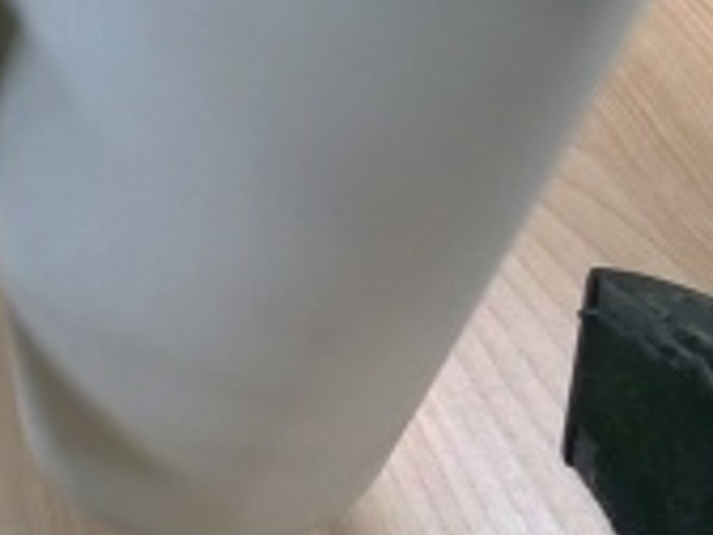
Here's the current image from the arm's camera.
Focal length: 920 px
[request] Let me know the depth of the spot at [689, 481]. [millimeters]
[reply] approximately 86 mm
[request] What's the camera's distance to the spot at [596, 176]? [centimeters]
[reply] approximately 24 cm
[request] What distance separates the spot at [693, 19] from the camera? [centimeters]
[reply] approximately 27 cm
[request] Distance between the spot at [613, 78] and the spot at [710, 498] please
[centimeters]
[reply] approximately 19 cm
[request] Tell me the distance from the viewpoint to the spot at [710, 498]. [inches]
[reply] approximately 3 in
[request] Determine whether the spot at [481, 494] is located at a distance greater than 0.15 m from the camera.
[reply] yes
